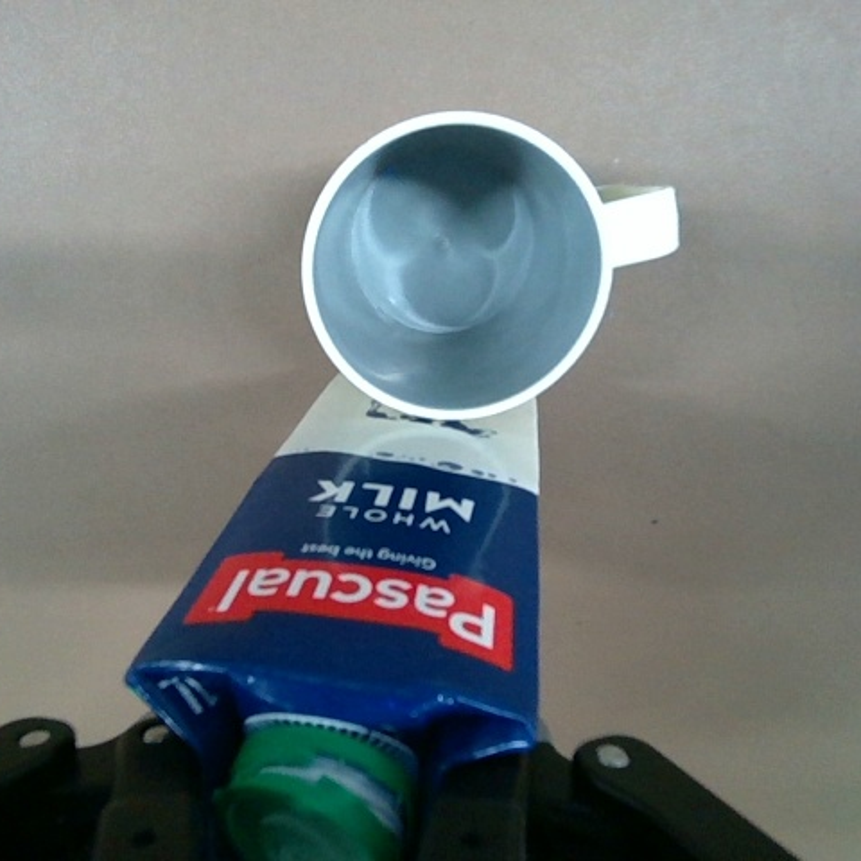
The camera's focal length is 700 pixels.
- Which direction should a lid resting on the cup be shifted in the image to cover the pale handle instead, right or left?
= right
- With a single light equally far from each, which of the cup or the pale handle would shade a tinier patch of the surface behind it?
= the pale handle
- From the camera's view, does putting your hand on the left side of the cup and pushing move the cup toward the pale handle?
= yes
- If someone assumed the pale handle was exactly as large as the cup, would they underestimate or overestimate the size of the pale handle?
= overestimate
